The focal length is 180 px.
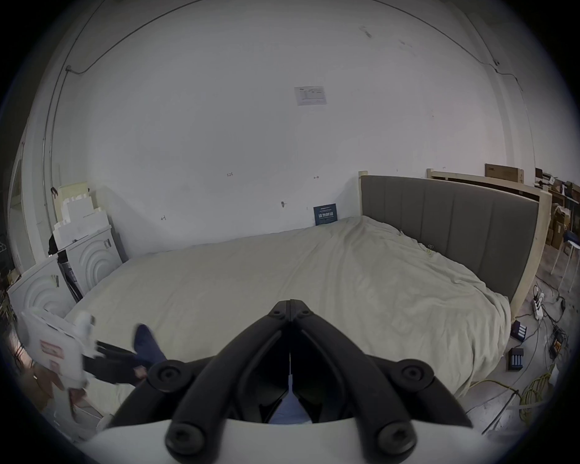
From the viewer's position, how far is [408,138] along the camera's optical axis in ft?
3.871

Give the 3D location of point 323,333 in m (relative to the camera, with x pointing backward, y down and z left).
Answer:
(-0.073, 0.047, -0.016)

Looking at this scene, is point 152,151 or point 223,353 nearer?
point 223,353

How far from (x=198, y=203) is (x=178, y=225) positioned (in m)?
0.258

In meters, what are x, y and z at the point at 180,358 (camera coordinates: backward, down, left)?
(-0.329, 0.341, 0.291)

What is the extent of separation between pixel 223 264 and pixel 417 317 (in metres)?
0.834

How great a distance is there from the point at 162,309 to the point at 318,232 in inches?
36.44

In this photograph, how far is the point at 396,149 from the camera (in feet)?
3.960

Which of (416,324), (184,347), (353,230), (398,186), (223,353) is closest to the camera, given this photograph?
(223,353)

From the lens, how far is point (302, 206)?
1.284 m

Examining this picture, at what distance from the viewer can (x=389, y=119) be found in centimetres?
112.2

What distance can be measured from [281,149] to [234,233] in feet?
2.306

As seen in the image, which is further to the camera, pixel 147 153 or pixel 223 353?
pixel 147 153

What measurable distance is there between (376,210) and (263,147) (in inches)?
34.12

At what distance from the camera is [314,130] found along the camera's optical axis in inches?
44.35

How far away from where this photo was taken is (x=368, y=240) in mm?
782

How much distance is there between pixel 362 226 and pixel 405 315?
26.22 inches

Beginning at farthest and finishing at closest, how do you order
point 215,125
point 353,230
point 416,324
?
point 215,125, point 353,230, point 416,324

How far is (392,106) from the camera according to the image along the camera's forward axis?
1.083m

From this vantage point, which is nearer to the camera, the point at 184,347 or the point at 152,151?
the point at 184,347

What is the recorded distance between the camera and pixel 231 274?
729mm

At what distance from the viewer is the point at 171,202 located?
116.2cm

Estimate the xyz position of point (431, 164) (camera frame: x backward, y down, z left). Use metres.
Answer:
(-1.268, -0.652, -1.378)
